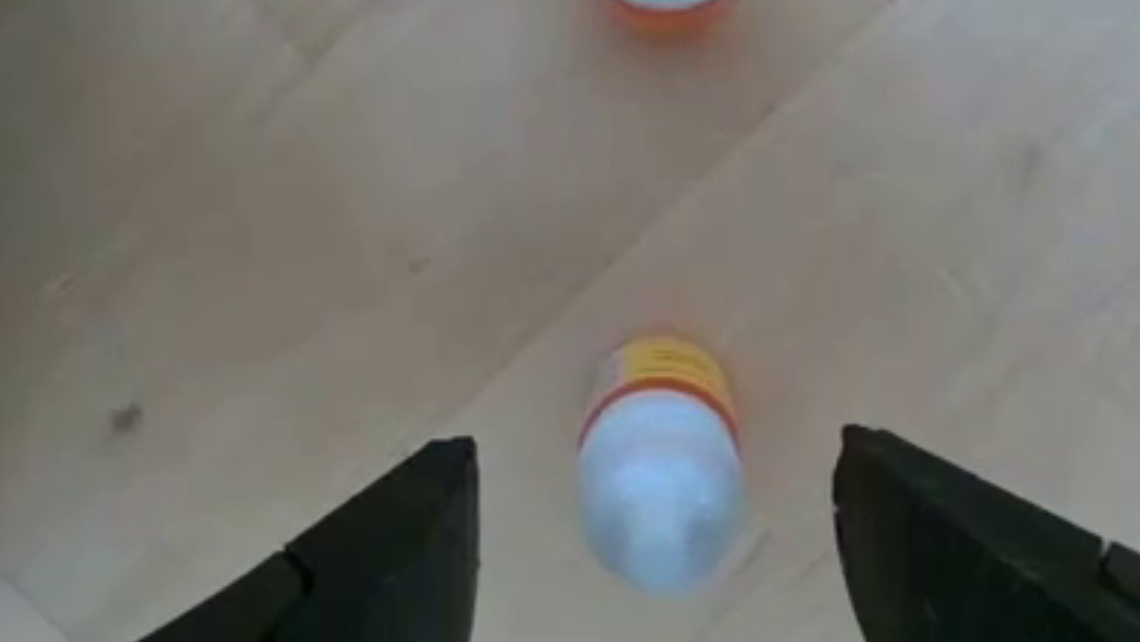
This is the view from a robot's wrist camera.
Q: the depth at the tiny white-capped bottle at (661, 475)?
(A) 9.9 cm
(B) 17.5 cm
(C) 5.6 cm
A: (A)
Q: What's the tiny white-capped bottle at (661, 475)'s width?
A: 1.7 cm
